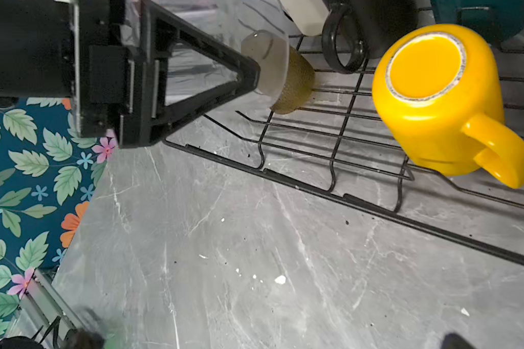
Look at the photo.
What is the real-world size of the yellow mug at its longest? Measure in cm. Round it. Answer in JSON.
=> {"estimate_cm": 11}
